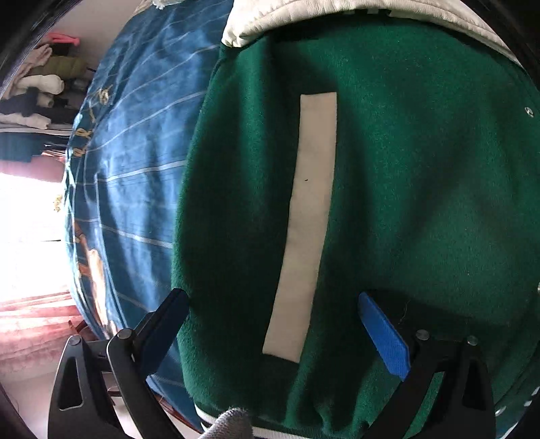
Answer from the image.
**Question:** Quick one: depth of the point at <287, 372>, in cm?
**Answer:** 10.9 centimetres

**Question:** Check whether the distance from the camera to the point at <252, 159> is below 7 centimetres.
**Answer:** no

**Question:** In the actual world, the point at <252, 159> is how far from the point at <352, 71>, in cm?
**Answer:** 8.5 centimetres

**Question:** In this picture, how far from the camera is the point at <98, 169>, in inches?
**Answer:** 8.8 inches

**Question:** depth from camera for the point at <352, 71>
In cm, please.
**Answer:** 9.1 centimetres

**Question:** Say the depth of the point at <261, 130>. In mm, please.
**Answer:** 109 millimetres

